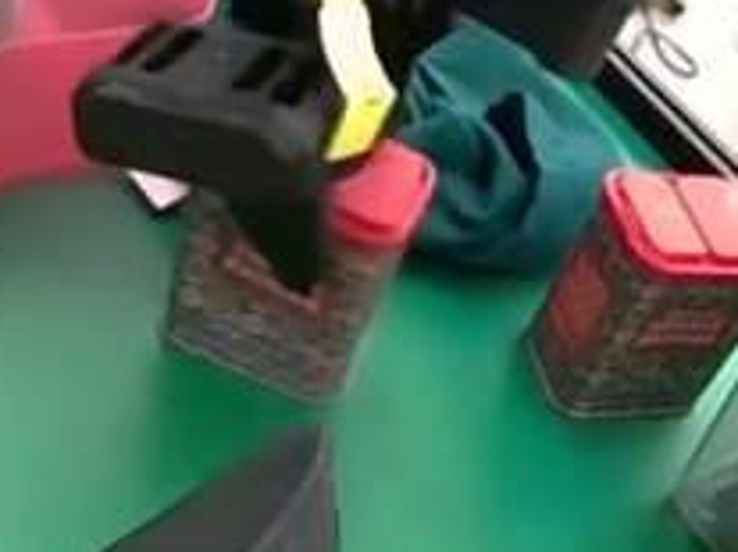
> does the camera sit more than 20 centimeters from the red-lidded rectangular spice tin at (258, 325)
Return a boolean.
True
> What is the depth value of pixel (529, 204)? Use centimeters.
43.1 centimeters
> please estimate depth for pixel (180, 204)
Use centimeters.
44.0 centimeters
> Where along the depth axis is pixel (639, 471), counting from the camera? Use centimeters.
41.1 centimeters
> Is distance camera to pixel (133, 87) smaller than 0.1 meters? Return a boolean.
False
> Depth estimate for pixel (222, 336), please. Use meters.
0.383 meters
